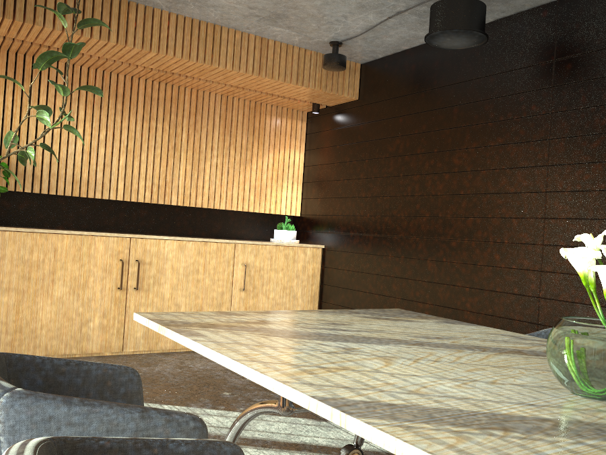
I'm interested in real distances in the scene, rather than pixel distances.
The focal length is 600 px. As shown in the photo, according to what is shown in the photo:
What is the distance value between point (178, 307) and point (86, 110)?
2397 mm

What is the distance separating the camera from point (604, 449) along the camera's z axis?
4.57 feet

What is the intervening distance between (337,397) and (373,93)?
18.7 ft

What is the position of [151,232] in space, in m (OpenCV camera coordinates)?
(-1.84, 0.06, 7.25)

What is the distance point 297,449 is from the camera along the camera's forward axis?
3.85m

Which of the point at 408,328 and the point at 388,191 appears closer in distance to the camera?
the point at 408,328

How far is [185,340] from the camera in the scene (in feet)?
8.14

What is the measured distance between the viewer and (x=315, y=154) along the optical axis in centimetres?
794

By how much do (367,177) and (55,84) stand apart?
12.9ft

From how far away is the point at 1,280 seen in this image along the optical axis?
5662 mm

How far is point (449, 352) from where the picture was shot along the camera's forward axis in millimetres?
2516

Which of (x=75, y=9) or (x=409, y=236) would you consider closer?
(x=75, y=9)

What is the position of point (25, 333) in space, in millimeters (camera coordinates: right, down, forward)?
(-2674, 1018, 5784)

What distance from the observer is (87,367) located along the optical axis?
2211 mm

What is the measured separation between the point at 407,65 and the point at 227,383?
12.5 ft

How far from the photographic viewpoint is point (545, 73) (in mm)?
5032

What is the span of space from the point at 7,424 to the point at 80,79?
5752 millimetres

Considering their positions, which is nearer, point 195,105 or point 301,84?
point 301,84

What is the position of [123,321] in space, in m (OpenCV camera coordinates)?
(-1.88, 0.98, 6.29)

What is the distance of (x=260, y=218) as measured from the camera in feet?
26.4

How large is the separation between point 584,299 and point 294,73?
3856 millimetres

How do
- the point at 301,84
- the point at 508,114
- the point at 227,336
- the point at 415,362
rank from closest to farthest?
the point at 415,362 < the point at 227,336 < the point at 508,114 < the point at 301,84

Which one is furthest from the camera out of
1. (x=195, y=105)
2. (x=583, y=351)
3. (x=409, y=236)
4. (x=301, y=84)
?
(x=195, y=105)
